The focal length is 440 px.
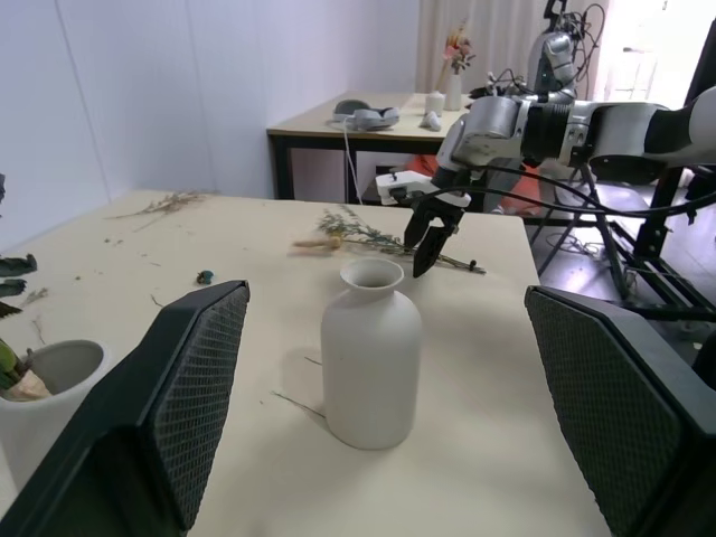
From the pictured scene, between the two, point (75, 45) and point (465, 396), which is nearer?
point (465, 396)

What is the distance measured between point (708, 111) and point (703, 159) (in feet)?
0.130

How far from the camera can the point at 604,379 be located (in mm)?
73

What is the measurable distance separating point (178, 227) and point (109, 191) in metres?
0.207

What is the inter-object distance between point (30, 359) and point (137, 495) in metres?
0.229

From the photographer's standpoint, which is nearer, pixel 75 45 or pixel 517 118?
pixel 517 118

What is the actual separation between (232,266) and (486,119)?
1.195 feet

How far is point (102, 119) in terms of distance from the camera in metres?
0.789

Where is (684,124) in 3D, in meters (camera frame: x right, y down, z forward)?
(0.272, -0.122, 0.363)

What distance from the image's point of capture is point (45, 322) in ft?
1.588

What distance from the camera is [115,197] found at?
2.751ft

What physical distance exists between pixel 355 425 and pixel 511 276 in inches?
12.83

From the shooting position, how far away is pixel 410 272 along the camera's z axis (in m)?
0.565

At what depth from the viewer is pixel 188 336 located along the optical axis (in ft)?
0.234

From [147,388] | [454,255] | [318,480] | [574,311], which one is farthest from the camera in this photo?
[454,255]

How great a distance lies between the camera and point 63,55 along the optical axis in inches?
27.82

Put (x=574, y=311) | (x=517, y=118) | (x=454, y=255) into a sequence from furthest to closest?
(x=454, y=255) > (x=517, y=118) > (x=574, y=311)

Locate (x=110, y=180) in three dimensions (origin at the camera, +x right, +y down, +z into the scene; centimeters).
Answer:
(-46.2, -16.9, 82.0)

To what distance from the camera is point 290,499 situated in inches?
11.35

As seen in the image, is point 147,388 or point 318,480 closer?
point 147,388

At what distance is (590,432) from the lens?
0.251 feet

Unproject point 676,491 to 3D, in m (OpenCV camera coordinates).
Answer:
(0.044, 0.031, 0.060)
